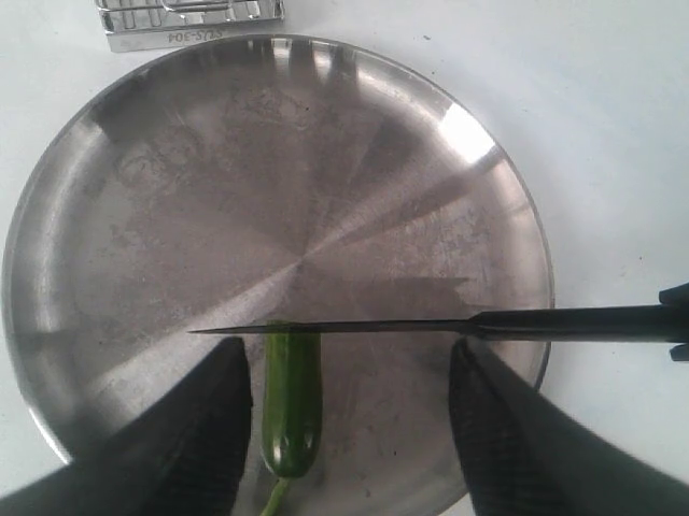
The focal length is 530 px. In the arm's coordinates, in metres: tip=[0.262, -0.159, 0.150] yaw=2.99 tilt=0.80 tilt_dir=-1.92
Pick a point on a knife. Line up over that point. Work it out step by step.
Knife: at (431, 325)
Going straight down, the gripper lands at: (292, 420)
Error right in the picture ≈ 0.072 m
Error up in the picture ≈ 0.048 m
Picture right, in the arm's axes = (cos(yaw), sin(yaw)) = (cos(2.99), sin(2.99)) = (-0.989, 0.151)
Picture up, in the arm's axes = (-sin(yaw), cos(yaw)) = (-0.151, -0.989)
Move = error right · picture right + error up · picture up = 0.072 · (-0.989, 0.151) + 0.048 · (-0.151, -0.989) = (-0.078, -0.037) m
Goal = tip + move = (0.262, -0.159) + (-0.078, -0.037) = (0.184, -0.196) m
Distance to move = √((-0.078)² + (-0.037)²) = 0.086 m
Lined up before moving (within 0.02 m)? 0.086 ≥ 0.02, so no
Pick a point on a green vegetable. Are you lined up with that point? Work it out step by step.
Green vegetable: at (292, 410)
Going straight down, the gripper lands at: (292, 420)
Error right in the picture ≈ -0.001 m
Error up in the picture ≈ 0.004 m
Picture right, in the arm's axes = (cos(yaw), sin(yaw)) = (cos(2.99), sin(2.99)) = (-0.989, 0.151)
Picture up, in the arm's axes = (-sin(yaw), cos(yaw)) = (-0.151, -0.989)
Move = error right · picture right + error up · picture up = -0.001 · (-0.989, 0.151) + 0.004 · (-0.151, -0.989) = (0.000, -0.004) m
Goal = tip + move = (0.262, -0.159) + (0.000, -0.004) = (0.262, -0.163) m
Distance to move = √(0.000² + (-0.004)²) = 0.004 m
Lined up (within 0.02 m)? 0.004 < 0.02, so yes
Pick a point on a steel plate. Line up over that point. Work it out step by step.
Steel plate: at (269, 161)
Going straight down, the gripper lands at: (292, 420)
Error right in the picture ≈ -0.016 m
Error up in the picture ≈ 0.137 m
Picture right, in the arm's axes = (cos(yaw), sin(yaw)) = (cos(2.99), sin(2.99)) = (-0.989, 0.151)
Picture up, in the arm's axes = (-sin(yaw), cos(yaw)) = (-0.151, -0.989)
Move = error right · picture right + error up · picture up = -0.016 · (-0.989, 0.151) + 0.137 · (-0.151, -0.989) = (-0.005, -0.138) m
Goal = tip + move = (0.262, -0.159) + (-0.005, -0.138) = (0.257, -0.297) m
Distance to move = √((-0.005)² + (-0.138)²) = 0.138 m
Lined up before moving (within 0.02 m)? 0.138 ≥ 0.02, so no
